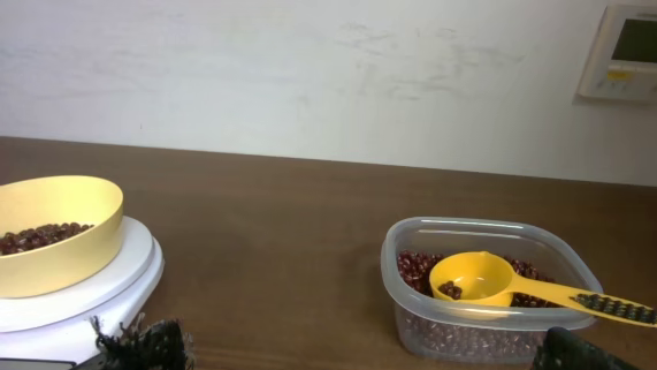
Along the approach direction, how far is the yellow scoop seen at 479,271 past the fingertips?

The yellow scoop seen at 479,271: 0.19 meters.

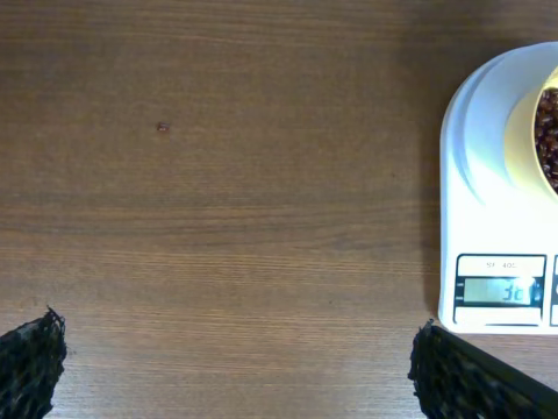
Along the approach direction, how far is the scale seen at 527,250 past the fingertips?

The scale seen at 527,250: 0.17 meters.

